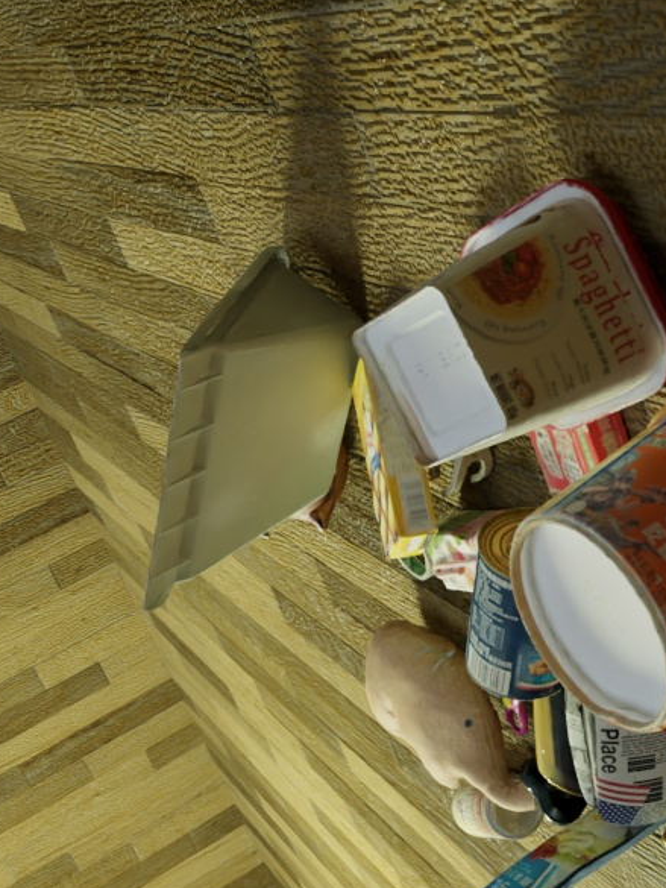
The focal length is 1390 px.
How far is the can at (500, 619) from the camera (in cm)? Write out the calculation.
Edges: (492, 513), (523, 700)
Actual span ≈ 12.6 cm
Apparent span = √((523 - 492)² + (700 - 513)²) = 190 px
Distance = focal length · actual span / apparent span = 1390 · 12.6 / 190 = 92.2 cm
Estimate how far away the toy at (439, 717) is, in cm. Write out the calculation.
Edges: (400, 621), (514, 812)
Actual span ≈ 19.7 cm
Apparent span = √((514 - 400)² + (812 - 621)²) = 222 px
Distance = focal length · actual span / apparent span = 1390 · 19.7 / 222 = 123.3 cm
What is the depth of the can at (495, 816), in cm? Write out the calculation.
Edges: (449, 802), (540, 824)
Actual span ≈ 8.7 cm
Apparent span = √((540 - 449)² + (824 - 802)²) = 94 px
Distance = focal length · actual span / apparent span = 1390 · 8.7 / 94 = 128.6 cm
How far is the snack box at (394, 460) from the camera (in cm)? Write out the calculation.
Edges: (361, 359), (405, 560)
Actual span ≈ 15.2 cm
Apparent span = √((405 - 361)² + (560 - 359)²) = 206 px
Distance = focal length · actual span / apparent span = 1390 · 15.2 / 206 = 102.6 cm
